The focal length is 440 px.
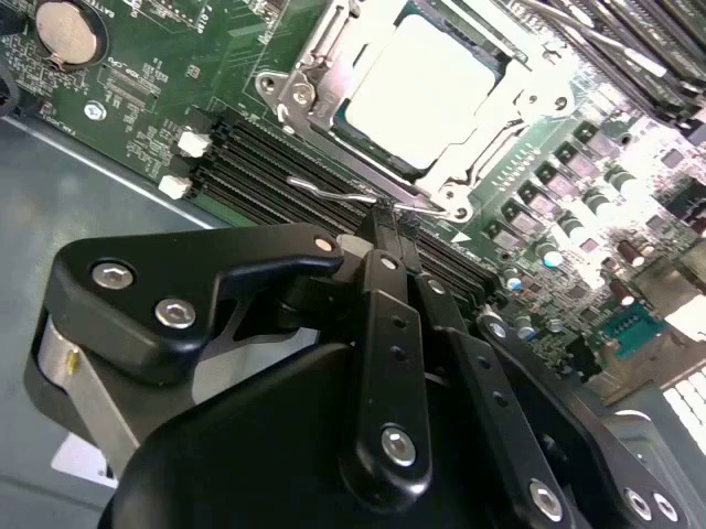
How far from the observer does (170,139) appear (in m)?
0.175

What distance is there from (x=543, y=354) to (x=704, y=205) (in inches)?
4.00

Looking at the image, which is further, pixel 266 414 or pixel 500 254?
pixel 500 254

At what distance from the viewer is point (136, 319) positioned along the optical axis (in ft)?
0.221

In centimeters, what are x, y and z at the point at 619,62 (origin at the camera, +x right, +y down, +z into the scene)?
(9.4, -7.0, 15.2)

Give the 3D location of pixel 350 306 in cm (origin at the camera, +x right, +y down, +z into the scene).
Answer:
(0.0, 1.1, 11.2)

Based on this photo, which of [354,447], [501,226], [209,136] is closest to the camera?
[354,447]

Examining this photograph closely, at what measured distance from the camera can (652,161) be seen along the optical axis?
0.173 meters

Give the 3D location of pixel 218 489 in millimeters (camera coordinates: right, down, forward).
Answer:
(-16, 28, 53)

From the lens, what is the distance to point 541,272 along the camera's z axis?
0.205 meters

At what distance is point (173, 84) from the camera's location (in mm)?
163

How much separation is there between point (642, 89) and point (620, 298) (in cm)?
9.2

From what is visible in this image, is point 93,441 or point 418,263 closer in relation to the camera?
point 93,441

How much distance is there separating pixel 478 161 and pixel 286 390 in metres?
0.131

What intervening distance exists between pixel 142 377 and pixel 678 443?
20.8cm

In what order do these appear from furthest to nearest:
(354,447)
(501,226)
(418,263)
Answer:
(501,226)
(418,263)
(354,447)

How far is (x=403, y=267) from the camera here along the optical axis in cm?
12.2

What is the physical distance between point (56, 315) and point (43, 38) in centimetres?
13.2

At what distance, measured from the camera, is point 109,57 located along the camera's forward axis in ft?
0.519

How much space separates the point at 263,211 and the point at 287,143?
1.22 inches

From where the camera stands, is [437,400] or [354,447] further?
[437,400]

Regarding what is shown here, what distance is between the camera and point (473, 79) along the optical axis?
5.96 inches

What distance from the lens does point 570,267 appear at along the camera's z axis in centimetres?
20.2
